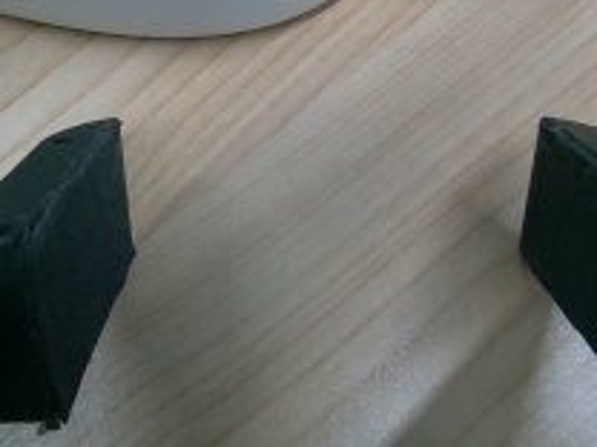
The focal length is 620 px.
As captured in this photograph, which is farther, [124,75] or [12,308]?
[124,75]

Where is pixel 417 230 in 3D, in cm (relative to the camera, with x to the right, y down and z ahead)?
(2.0, 0.1, 10.6)

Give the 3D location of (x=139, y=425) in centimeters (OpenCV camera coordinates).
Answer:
(-2.3, 3.0, 9.3)

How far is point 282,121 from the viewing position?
4.44 inches

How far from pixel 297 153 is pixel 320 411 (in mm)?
43

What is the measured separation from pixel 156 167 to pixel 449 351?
5.7 cm

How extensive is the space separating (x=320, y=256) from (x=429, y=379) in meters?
0.025

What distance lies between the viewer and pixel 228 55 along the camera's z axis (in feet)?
0.386

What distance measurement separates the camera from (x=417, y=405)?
0.312 feet

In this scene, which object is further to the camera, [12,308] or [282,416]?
[282,416]

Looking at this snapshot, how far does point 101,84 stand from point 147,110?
1.1 cm

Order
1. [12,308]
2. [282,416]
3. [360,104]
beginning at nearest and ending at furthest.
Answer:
[12,308], [282,416], [360,104]

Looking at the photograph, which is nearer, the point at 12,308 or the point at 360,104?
the point at 12,308

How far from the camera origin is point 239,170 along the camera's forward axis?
10.9 centimetres

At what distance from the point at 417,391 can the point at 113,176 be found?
5.5cm

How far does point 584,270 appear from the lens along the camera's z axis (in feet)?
0.210

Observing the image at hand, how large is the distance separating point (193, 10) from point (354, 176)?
1.61 inches

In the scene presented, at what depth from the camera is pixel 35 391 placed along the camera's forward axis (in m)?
0.062

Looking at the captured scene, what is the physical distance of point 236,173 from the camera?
0.108 meters

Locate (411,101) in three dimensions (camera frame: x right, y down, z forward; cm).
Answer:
(2.1, -2.3, 11.5)

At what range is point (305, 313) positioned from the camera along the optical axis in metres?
0.100

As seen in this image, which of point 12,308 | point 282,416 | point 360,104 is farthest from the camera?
point 360,104

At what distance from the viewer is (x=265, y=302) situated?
100 mm
